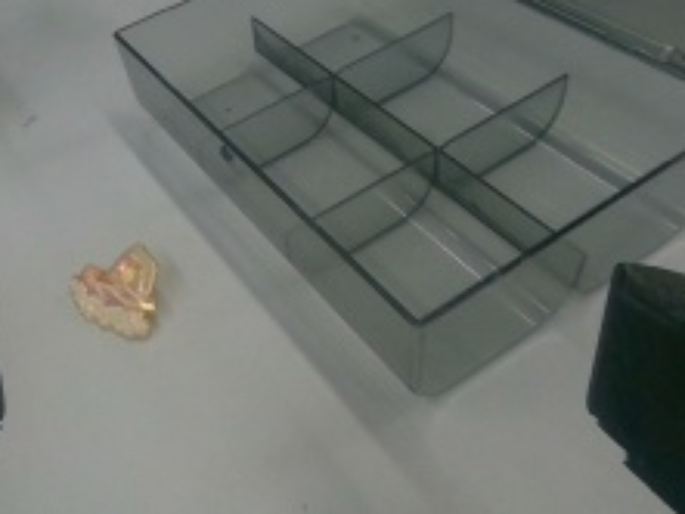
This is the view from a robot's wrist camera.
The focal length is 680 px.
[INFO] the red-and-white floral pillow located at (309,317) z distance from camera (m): no red-and-white floral pillow visible
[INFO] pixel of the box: (435,162)
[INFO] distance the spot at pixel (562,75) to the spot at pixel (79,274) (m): 0.183
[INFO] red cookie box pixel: not found
